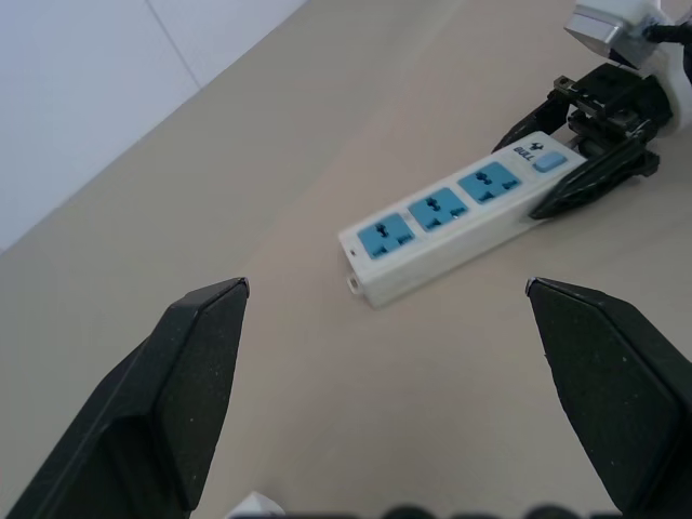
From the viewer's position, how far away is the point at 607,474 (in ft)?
0.241

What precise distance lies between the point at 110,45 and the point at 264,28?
24.4cm

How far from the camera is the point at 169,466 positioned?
63 mm

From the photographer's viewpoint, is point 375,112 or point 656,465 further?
point 375,112

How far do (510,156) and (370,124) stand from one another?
0.632ft

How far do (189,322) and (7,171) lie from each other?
0.563m

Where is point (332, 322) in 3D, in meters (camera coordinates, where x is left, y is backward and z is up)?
(0.010, -0.307, -0.044)

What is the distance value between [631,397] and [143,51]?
649 millimetres

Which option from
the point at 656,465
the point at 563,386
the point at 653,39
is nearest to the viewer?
the point at 656,465

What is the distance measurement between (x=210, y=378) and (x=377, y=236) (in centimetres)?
23.0

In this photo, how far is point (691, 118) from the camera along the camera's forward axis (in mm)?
259

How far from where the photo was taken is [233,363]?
3.60 inches

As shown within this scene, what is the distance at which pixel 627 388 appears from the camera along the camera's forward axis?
0.222 ft

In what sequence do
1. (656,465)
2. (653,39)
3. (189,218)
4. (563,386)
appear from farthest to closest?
(189,218)
(653,39)
(563,386)
(656,465)

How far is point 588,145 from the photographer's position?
0.289 m

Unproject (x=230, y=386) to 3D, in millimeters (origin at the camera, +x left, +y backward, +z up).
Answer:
(24, -90, -27)

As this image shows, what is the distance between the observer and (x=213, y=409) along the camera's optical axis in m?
0.079

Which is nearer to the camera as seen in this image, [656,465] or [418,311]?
[656,465]

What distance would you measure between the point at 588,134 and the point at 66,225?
572mm

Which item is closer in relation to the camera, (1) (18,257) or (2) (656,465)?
(2) (656,465)

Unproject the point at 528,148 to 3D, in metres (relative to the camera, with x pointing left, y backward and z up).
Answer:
(-0.130, -0.302, 0.080)

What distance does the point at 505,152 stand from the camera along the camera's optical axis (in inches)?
12.08

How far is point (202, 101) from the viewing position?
66.1 cm
